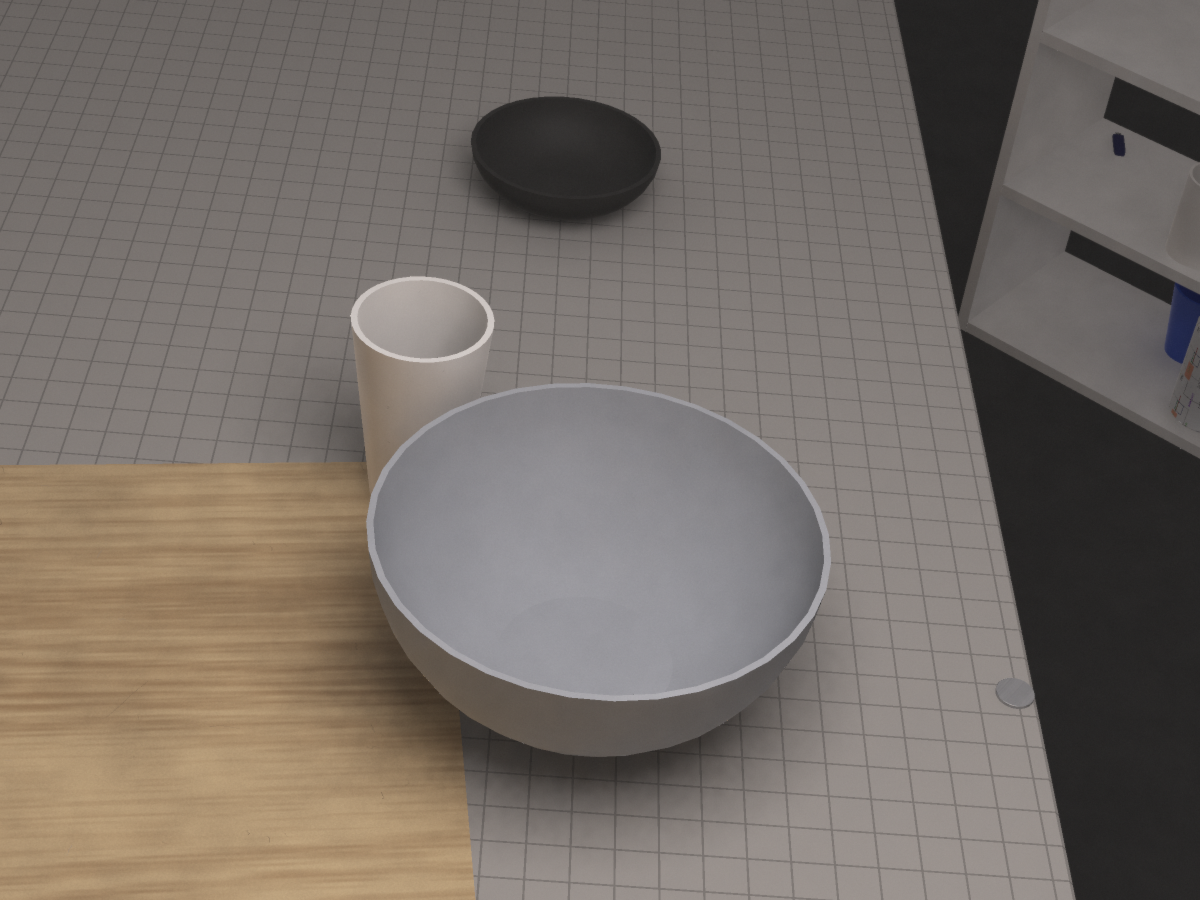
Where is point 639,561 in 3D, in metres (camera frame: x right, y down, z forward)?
(0.019, 0.053, 0.954)

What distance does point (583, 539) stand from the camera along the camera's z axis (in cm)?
95.7

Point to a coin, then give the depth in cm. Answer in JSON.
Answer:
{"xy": [1015, 693], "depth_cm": 92.7}

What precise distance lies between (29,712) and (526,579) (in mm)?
232

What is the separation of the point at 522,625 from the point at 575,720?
5.35 inches

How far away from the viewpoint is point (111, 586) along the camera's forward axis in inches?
36.62

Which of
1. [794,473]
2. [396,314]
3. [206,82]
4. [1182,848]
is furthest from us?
[1182,848]

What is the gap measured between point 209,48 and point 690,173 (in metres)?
0.330

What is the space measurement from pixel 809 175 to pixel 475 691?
1.822ft

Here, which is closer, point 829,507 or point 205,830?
point 205,830

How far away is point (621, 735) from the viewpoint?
809mm

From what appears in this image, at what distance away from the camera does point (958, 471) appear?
104.9 centimetres

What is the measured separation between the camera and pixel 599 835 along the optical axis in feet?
2.773

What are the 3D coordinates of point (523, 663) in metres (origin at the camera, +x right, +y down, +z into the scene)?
(-0.035, 0.097, 0.911)

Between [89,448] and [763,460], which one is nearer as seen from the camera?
[763,460]

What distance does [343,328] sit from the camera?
1.095 meters

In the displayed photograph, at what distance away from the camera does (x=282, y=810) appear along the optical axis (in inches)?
33.07

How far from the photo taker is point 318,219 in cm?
117.3

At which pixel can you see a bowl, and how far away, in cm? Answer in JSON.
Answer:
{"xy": [565, 156], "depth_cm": 123.9}
